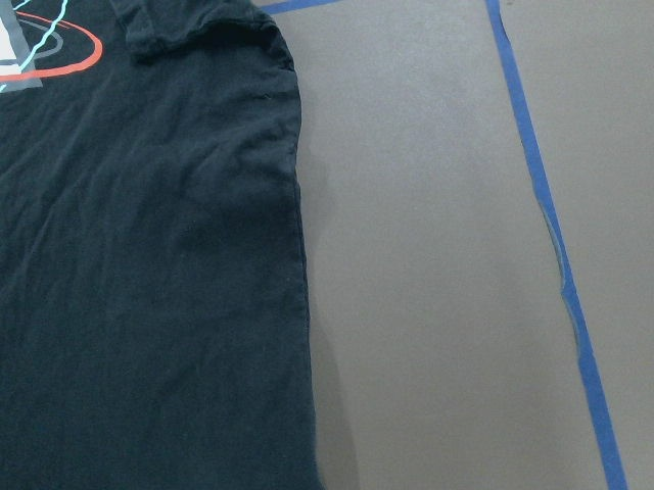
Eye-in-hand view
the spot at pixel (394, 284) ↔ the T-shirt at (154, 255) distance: 16.3 centimetres
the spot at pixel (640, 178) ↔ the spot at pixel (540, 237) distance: 7.5 centimetres
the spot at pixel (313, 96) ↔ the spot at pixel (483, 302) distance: 18.9 centimetres
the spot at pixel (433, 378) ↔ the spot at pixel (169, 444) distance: 16.4 centimetres
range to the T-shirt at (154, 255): 32.2 centimetres
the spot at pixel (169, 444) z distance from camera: 28.4 centimetres
